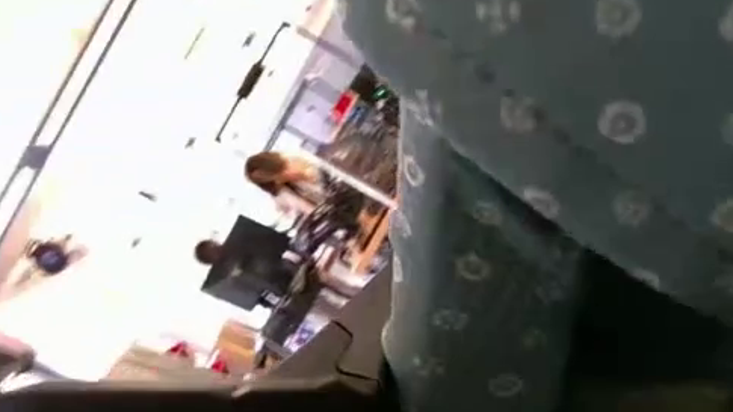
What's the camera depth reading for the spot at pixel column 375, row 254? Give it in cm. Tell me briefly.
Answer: 293cm, roughly.
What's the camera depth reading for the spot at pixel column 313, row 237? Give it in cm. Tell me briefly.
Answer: 309cm, roughly.
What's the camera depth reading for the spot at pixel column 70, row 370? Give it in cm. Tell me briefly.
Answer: 374cm, roughly.
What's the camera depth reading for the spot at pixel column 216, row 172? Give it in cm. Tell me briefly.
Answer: 369cm, roughly.
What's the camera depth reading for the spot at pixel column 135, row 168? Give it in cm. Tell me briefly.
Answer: 368cm, roughly.
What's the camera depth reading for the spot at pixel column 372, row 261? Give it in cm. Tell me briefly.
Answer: 294cm, roughly.
